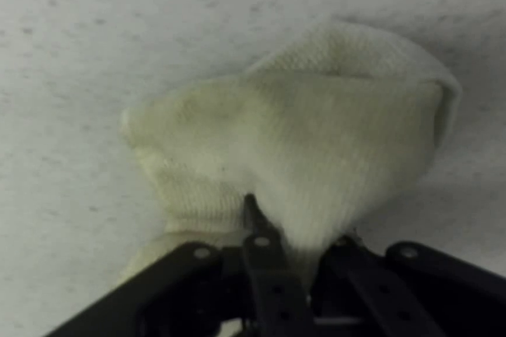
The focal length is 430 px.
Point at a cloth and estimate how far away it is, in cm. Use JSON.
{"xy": [311, 131], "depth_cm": 13.9}
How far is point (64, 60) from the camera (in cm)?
16.5
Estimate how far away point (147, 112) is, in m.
0.16
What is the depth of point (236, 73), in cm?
17.0
